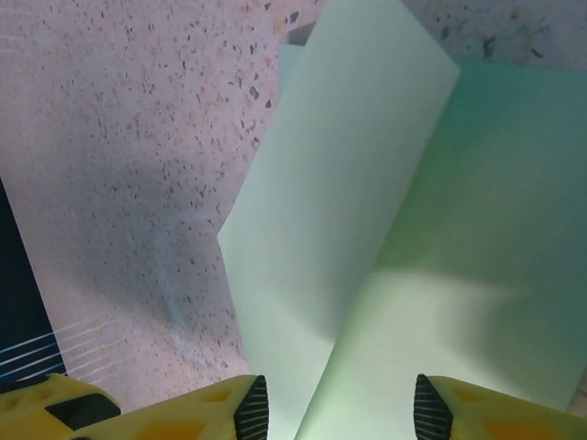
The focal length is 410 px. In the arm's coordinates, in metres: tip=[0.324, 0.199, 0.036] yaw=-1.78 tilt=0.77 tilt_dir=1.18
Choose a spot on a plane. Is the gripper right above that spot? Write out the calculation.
Plane: at (439, 249)
Where the gripper would land: (413, 342)
Gap right in the image ≈ 0.006 m
Gap up in the image ≈ 0.029 m
Image right, in the arm's axes = (cos(yaw), sin(yaw)) = (cos(-1.78), sin(-1.78)) = (-0.208, -0.978)
Image up, in the arm's axes = (-sin(yaw), cos(yaw)) = (0.978, -0.208)
Move = gap right × image right + gap up × image up = 0.006 × (-0.208, -0.978) + 0.029 × (0.978, -0.208) = (0.027, -0.012) m
Target = tip + move = (0.324, 0.199) + (0.027, -0.012) = (0.351, 0.187) m
Length of the move = √(0.027² + (-0.012)²) = 0.030 m
Lined up (within 0.02 m)? 0.030 ≥ 0.02, so no
